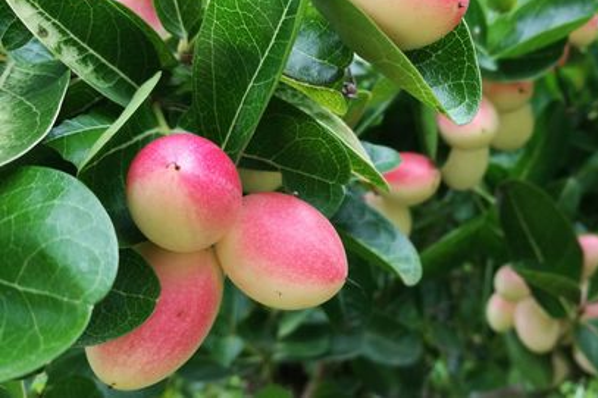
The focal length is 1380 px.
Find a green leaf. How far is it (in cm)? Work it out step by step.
Location: (303, 154)
Edges: (265, 115), (341, 200)
Span in the image = sqrt((341 - 265)^2 + (200 - 115)^2) = 114 px
Real span: about 1.7 cm
Depth = focal length * real span / span in the image = 1380 * 1.7 / 114 = 20.6 cm
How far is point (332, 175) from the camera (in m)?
0.200
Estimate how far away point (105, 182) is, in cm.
18.4
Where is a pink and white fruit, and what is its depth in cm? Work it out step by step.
Location: (165, 322)
Edges: (115, 388), (213, 253)
Span in the image = sqrt((213 - 115)^2 + (388 - 253)^2) = 167 px
Real span: about 2.2 cm
Depth = focal length * real span / span in the image = 1380 * 2.2 / 167 = 18.2 cm
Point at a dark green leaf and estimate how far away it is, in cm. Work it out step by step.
Location: (124, 301)
Edges: (94, 344), (147, 263)
Span in the image = sqrt((147 - 94)^2 + (344 - 263)^2) = 97 px
Real span: about 1.2 cm
Depth = focal length * real span / span in the image = 1380 * 1.2 / 97 = 17.1 cm
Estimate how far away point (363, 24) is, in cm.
18.0
